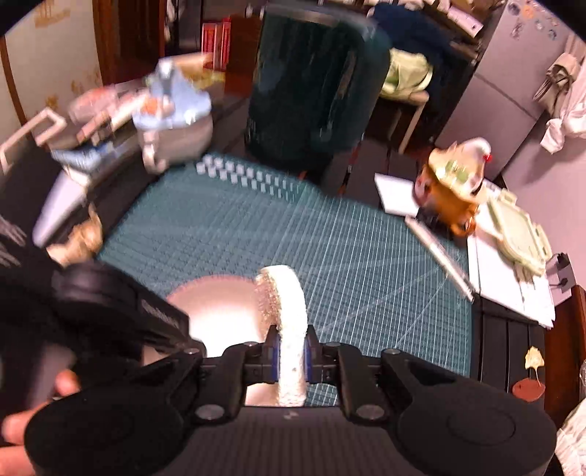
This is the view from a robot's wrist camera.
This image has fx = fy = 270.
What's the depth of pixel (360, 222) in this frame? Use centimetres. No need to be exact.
I'd estimate 33 centimetres.
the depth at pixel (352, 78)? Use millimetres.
Close to 209 millimetres.
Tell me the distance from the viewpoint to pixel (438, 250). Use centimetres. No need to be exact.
About 32 centimetres.
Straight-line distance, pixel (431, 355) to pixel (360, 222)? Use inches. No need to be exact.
7 inches or so.
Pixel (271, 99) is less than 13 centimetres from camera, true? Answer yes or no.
No
